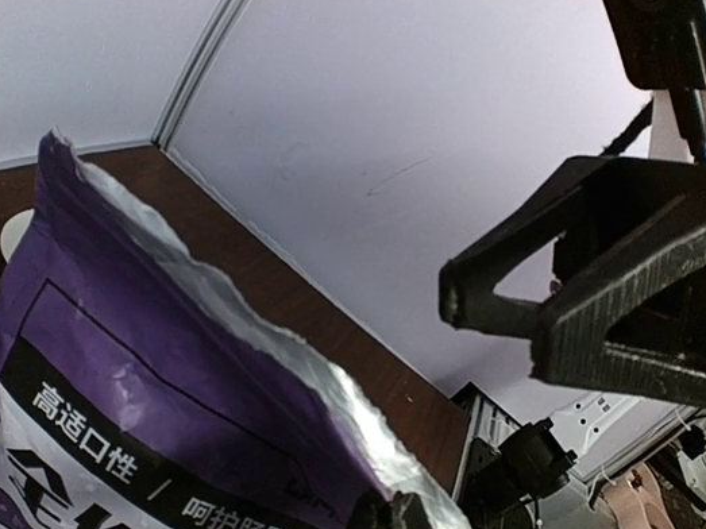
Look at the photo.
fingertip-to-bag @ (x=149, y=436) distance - 0.06 m
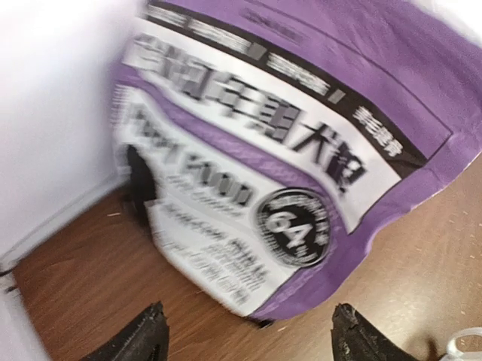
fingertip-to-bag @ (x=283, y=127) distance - 0.11 m
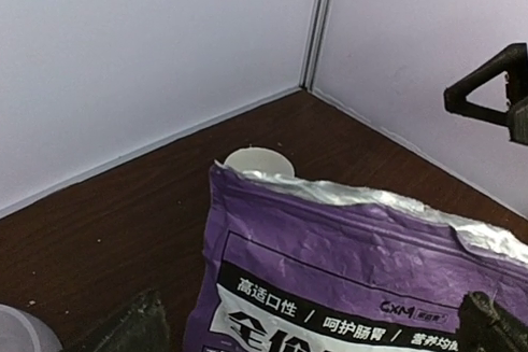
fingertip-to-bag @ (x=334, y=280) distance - 0.09 m
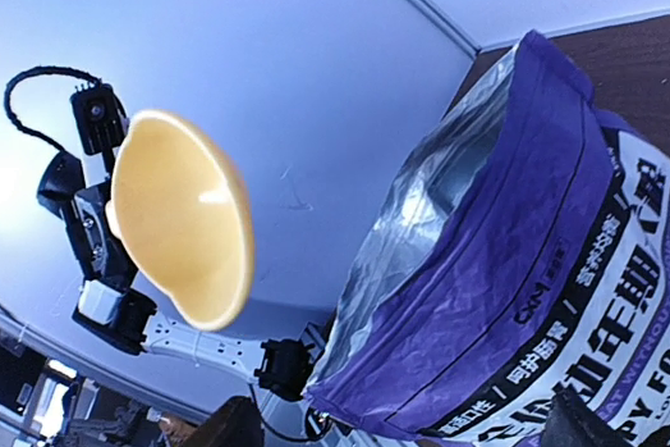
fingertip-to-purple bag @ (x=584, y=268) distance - 0.12 m
